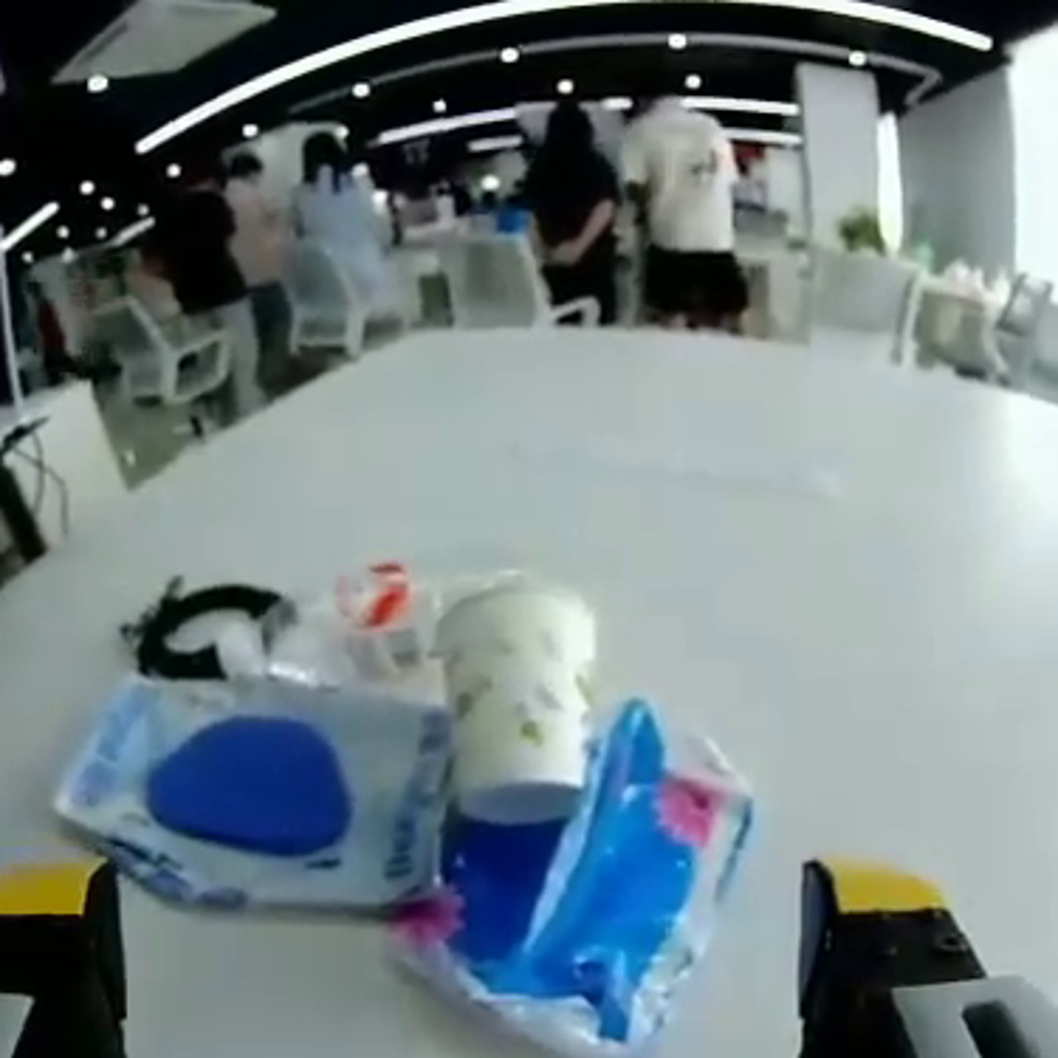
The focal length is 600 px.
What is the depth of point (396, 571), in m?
0.316
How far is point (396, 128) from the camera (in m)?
3.491
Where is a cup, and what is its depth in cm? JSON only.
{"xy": [514, 647], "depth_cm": 22.5}
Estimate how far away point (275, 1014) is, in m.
0.182
